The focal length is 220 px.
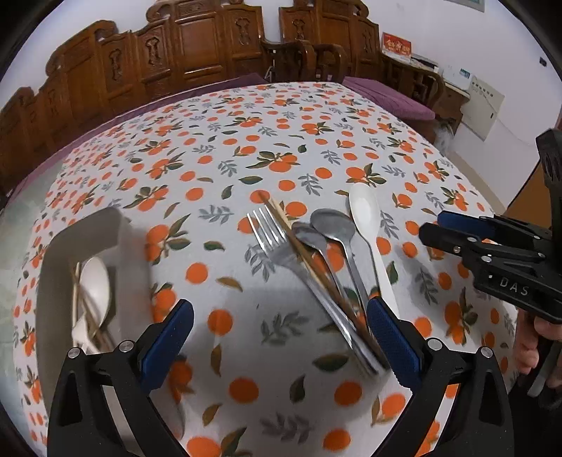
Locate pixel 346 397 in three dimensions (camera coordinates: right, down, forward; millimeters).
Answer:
(48, 116, 122)

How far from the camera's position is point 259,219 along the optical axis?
0.213m

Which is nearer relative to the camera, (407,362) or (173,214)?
(407,362)

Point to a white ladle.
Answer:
[93, 281]

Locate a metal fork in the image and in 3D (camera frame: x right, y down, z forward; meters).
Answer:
[270,243], at (-0.009, 0.003, 0.198)

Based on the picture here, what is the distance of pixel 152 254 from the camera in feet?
0.617

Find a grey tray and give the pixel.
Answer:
(116, 229)

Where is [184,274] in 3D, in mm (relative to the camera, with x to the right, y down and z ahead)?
(-86, 32, 178)

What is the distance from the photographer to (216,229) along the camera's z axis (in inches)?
8.12

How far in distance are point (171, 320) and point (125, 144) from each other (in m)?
0.425

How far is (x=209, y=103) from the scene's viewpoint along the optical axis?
1.350 ft

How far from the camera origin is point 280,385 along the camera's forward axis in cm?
13.0

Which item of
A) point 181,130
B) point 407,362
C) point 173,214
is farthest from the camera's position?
point 181,130

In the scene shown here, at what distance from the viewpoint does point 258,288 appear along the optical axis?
0.568 ft

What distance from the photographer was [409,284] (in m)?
0.174

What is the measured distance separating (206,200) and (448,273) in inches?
10.97

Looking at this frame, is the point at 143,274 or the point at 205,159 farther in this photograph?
the point at 205,159

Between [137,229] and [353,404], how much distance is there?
0.266m

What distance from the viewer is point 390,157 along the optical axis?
0.946 ft

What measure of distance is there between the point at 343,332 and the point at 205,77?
122.2cm

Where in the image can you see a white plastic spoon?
(365, 218)
